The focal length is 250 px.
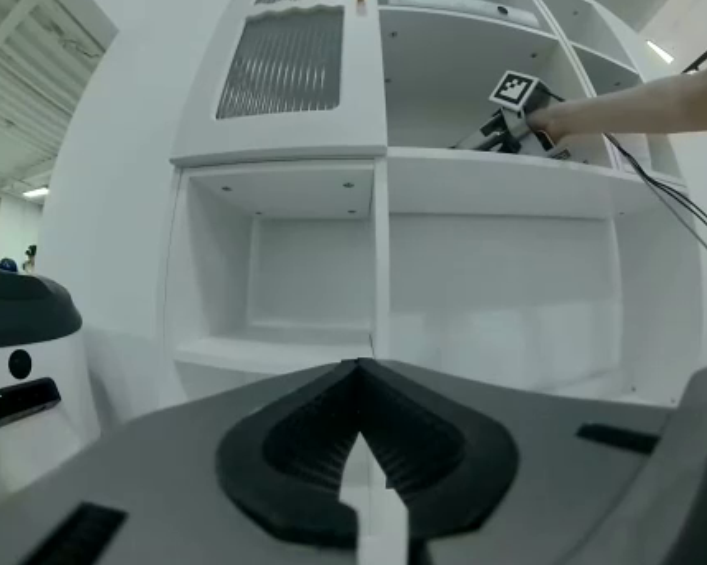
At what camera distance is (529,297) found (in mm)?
504

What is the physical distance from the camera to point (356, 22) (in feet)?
0.863

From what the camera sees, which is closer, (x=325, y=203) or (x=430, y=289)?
(x=325, y=203)

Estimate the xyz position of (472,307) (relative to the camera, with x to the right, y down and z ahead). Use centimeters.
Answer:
(25.0, 5.8, 50.7)

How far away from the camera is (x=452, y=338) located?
0.507 metres

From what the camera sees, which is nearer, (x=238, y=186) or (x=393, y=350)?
(x=238, y=186)

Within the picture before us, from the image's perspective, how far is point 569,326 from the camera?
50.2cm

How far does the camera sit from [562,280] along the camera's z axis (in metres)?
0.503

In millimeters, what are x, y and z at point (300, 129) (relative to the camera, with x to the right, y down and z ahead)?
(-65, -185, 262)

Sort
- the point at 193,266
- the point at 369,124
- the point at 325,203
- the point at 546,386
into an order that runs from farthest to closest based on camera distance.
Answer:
the point at 546,386, the point at 325,203, the point at 193,266, the point at 369,124

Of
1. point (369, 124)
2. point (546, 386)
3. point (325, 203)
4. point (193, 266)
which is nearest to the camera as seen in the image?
point (369, 124)

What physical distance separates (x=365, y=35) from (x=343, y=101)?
14.5cm

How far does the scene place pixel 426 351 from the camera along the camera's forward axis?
507 mm

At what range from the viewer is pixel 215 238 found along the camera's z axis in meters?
0.371

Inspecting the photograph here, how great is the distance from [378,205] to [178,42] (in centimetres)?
103.3

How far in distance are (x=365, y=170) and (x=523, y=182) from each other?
256 millimetres

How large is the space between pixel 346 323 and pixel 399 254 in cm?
17.8

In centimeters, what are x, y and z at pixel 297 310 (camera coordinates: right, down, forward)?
(-11.5, 5.9, 51.4)

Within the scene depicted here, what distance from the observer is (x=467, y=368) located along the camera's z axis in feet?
1.657

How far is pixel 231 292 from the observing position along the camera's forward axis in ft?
1.444

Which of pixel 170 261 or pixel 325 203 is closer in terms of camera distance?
pixel 170 261

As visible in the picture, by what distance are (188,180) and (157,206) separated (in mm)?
367
